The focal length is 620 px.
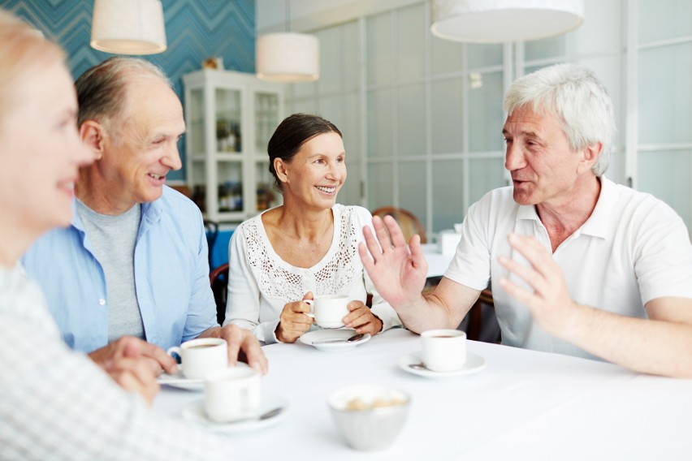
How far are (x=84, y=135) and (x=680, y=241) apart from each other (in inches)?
52.5

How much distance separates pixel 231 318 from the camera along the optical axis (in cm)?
181

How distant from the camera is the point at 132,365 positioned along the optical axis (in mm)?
885

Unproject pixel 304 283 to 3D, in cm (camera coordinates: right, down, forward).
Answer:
(-13, 16, 189)

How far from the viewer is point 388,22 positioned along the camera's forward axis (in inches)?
217

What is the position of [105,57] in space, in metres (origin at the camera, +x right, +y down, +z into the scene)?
(-2.27, -1.64, 5.86)

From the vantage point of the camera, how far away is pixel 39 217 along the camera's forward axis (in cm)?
70

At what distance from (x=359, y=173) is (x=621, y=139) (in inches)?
97.6

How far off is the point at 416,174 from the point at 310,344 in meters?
4.18

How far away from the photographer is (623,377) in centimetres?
116

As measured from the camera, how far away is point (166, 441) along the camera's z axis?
656mm

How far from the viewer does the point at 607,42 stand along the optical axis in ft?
13.7

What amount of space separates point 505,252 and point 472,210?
0.16 meters

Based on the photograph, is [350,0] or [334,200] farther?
[350,0]

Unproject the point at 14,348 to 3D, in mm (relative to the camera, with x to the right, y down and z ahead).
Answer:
(-308, 110, 576)

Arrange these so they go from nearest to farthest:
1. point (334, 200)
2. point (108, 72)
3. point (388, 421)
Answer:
point (388, 421) → point (108, 72) → point (334, 200)

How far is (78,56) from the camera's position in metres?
5.78

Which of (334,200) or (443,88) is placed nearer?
(334,200)

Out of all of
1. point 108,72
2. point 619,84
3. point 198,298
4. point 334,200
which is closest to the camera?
point 108,72

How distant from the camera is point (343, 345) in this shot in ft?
4.53

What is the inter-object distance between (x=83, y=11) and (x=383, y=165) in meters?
3.17

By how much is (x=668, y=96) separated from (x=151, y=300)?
363 centimetres

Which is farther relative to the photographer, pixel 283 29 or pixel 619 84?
pixel 283 29
